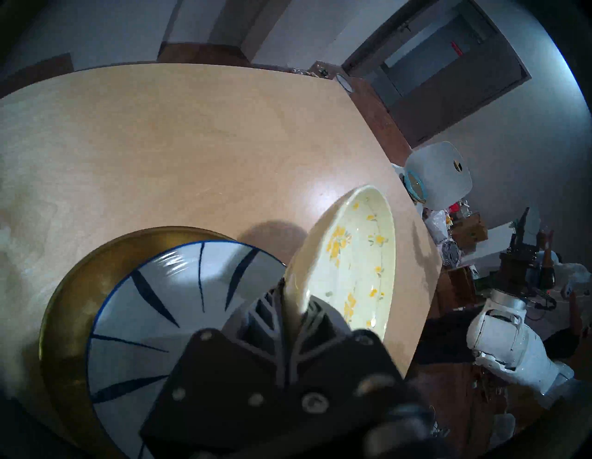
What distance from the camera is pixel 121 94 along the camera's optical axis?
0.218 m

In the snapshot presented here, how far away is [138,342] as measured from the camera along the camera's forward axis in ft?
0.506

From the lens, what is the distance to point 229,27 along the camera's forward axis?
144.0 cm

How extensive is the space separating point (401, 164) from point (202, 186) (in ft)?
11.107

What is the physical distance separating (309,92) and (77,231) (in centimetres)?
48.5

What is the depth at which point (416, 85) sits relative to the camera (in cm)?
448.2

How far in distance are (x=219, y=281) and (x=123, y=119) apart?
0.201 meters

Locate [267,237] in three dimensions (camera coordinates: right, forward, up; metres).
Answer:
(-0.028, 0.278, -0.012)

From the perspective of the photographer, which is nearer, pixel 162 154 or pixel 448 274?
pixel 162 154

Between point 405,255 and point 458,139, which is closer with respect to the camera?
point 405,255

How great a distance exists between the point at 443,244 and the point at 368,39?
2.977m

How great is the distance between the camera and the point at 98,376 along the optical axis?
0.114 metres

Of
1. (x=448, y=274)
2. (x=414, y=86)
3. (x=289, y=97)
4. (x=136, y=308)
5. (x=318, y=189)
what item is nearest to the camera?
(x=136, y=308)

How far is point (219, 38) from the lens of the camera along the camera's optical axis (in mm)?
1495

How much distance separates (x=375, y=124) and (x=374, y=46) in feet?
3.728

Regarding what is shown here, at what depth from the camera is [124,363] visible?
0.140 metres

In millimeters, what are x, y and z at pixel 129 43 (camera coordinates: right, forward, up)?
(-858, 939, 981)

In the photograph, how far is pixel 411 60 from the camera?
4.350 meters

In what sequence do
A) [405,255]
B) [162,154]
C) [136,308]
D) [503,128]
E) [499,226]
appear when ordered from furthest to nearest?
[499,226] → [503,128] → [405,255] → [162,154] → [136,308]

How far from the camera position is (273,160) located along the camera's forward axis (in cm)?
33.0

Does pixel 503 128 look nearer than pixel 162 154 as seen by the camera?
No

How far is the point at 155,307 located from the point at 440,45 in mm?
6325

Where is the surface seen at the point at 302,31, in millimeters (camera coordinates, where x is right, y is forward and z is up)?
(100, 1659, 1630)
